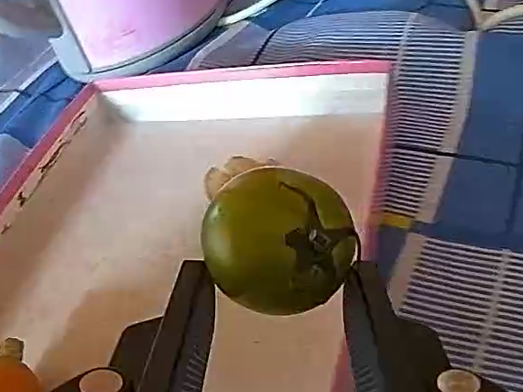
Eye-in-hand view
the dark round fruit near x=281, y=248 span across (mm) = 32
